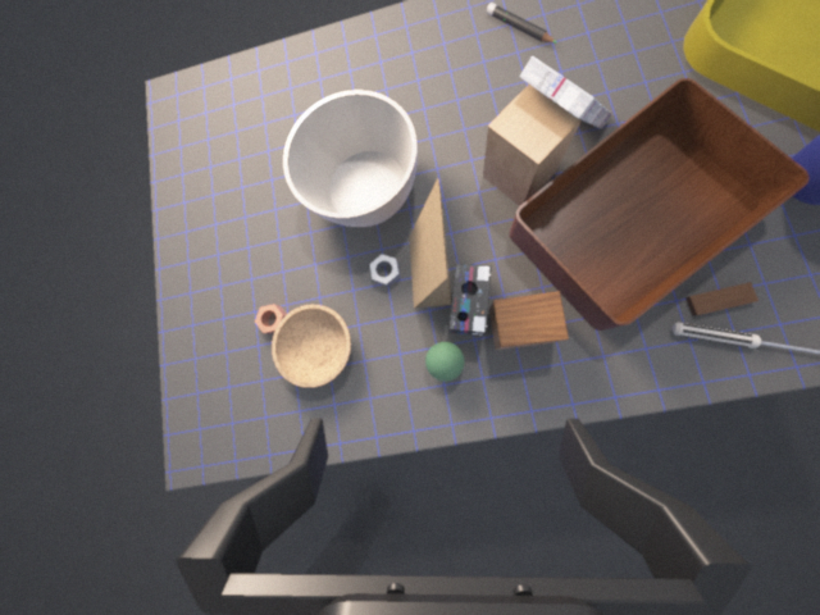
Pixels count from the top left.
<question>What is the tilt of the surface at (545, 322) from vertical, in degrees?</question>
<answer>90</answer>
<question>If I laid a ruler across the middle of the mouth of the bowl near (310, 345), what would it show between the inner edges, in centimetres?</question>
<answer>8.6</answer>
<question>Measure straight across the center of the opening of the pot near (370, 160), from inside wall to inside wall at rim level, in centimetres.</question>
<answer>14.1</answer>
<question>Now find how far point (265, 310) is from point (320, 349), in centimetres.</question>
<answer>8.3</answer>
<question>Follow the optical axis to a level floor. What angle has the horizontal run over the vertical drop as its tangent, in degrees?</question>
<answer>12</answer>
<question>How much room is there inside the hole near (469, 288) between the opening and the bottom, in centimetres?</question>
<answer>1.8</answer>
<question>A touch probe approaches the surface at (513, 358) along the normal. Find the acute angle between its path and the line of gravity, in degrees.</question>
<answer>0</answer>
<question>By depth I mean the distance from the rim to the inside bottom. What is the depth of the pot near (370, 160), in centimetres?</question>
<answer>7.6</answer>
